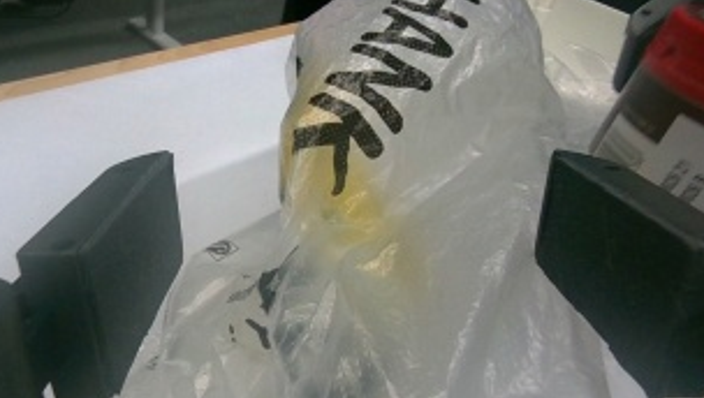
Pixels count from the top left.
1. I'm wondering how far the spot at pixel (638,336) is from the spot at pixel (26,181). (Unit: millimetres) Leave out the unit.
304
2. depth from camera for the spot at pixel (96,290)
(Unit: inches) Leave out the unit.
2.8
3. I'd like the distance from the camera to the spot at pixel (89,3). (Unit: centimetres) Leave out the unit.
197.5
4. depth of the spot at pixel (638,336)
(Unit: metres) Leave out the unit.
0.083
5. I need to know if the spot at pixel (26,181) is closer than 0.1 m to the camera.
nope
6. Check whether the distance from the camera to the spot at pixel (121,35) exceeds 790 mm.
yep
